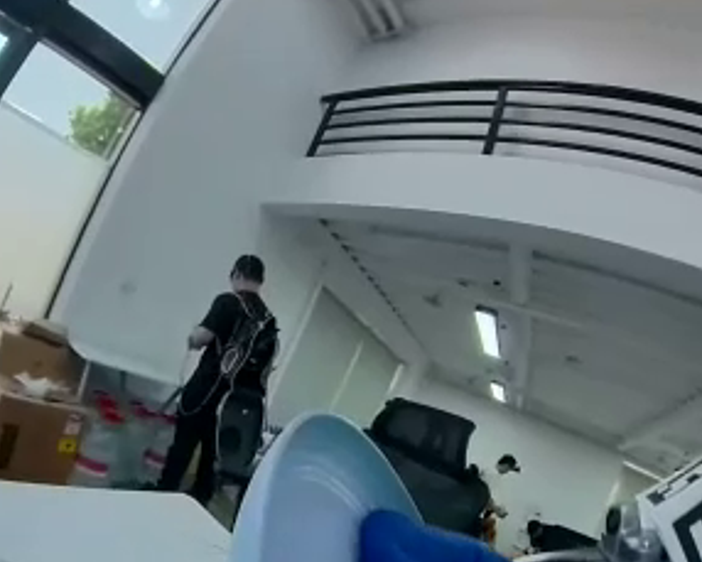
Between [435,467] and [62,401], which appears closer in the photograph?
[435,467]

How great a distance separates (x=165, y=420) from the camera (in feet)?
6.556

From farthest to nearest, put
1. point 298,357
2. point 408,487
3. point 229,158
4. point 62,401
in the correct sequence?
point 298,357
point 229,158
point 62,401
point 408,487

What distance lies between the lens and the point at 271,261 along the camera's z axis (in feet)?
11.128

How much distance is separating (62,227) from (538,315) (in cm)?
367.9

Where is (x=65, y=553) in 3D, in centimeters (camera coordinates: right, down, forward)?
(-29.2, 27.9, 23.8)

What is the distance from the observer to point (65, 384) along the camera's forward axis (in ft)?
5.185

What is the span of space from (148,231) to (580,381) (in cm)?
505.4

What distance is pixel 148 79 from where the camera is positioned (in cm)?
247.6

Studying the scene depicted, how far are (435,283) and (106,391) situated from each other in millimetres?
3332

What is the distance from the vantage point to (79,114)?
84.41 inches

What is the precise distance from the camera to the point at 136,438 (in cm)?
181.0

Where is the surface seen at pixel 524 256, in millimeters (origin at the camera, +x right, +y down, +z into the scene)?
(1207, -205, 2711)

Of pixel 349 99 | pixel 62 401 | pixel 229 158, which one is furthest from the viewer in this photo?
pixel 349 99

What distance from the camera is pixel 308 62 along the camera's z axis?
352.5cm

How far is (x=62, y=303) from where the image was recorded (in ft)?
6.321

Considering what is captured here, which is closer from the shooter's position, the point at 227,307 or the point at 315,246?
the point at 227,307

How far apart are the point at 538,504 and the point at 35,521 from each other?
249.62 inches

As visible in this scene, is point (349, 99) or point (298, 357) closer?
point (349, 99)

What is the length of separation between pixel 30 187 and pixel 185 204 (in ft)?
3.560

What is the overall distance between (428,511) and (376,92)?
3414 mm

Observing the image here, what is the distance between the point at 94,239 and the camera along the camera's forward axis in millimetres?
2047

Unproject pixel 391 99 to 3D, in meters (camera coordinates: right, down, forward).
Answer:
(0.403, -1.608, 3.428)
